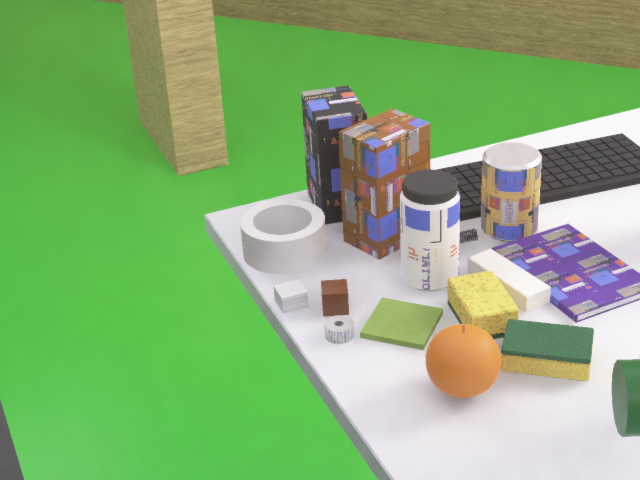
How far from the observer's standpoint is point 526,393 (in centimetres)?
121.2

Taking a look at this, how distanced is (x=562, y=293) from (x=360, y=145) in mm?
299

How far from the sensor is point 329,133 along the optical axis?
4.826 feet

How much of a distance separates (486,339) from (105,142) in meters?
2.971

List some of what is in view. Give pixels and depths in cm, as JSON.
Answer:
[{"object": "can", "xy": [510, 191], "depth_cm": 143.5}, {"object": "jar", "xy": [429, 229], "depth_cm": 133.6}]

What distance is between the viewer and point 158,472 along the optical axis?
2.519 meters

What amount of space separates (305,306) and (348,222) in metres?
0.155

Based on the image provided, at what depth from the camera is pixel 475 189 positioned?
1.573m

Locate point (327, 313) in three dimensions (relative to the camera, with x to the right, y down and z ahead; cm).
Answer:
(0.9, 8.7, 135.1)

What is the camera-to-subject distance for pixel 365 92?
423.6 cm

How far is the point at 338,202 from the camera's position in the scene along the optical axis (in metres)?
1.525

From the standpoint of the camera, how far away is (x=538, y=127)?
12.831 ft

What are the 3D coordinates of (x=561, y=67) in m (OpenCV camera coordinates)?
(0.915, -0.654, 4.347)

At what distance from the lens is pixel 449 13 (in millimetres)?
4526

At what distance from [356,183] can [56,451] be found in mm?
1440

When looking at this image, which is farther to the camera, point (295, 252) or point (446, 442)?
point (295, 252)

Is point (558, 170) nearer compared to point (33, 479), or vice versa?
point (558, 170)
